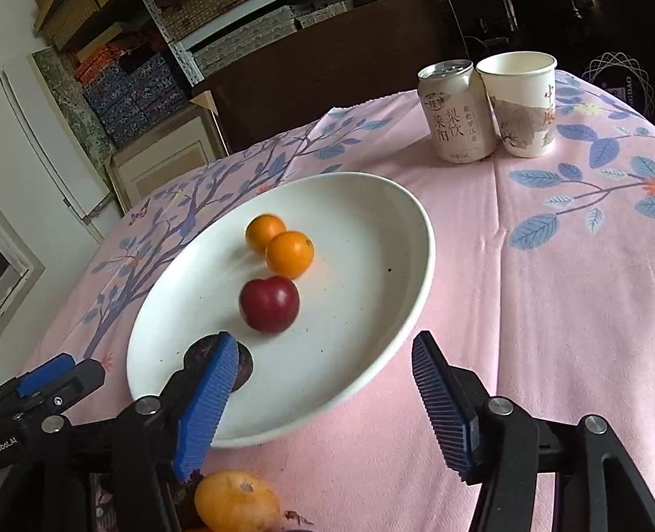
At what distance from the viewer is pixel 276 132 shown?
1139mm

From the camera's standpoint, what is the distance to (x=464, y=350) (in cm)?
17.9

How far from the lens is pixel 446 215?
26.4 centimetres

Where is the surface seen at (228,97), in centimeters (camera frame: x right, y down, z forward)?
(-34.9, -59.0, 109.1)

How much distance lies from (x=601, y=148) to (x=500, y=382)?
0.223 metres

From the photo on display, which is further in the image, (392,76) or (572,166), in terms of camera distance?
(392,76)

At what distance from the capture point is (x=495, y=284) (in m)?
0.199

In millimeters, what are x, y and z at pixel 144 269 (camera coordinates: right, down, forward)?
(-251, 7, 431)

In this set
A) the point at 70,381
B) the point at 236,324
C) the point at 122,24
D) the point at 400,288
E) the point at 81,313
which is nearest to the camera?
the point at 70,381

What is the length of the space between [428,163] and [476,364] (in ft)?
0.732

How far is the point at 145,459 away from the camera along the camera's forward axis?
2.26 inches

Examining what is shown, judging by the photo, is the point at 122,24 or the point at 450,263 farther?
the point at 122,24

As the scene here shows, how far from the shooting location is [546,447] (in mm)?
65

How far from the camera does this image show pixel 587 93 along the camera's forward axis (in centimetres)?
27.9

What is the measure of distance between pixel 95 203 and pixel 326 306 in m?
1.530

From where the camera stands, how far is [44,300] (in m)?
1.034

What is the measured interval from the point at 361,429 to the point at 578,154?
272 mm

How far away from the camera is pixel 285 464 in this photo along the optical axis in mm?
174

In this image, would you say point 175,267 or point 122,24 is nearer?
point 175,267

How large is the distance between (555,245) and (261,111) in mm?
1115

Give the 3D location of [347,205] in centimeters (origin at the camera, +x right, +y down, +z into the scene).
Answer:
(1.7, -5.2, 30.0)

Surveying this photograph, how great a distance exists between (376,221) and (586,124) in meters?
0.234

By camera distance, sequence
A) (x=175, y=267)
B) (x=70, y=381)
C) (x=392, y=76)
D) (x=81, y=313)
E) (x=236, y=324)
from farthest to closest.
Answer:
1. (x=392, y=76)
2. (x=81, y=313)
3. (x=175, y=267)
4. (x=236, y=324)
5. (x=70, y=381)
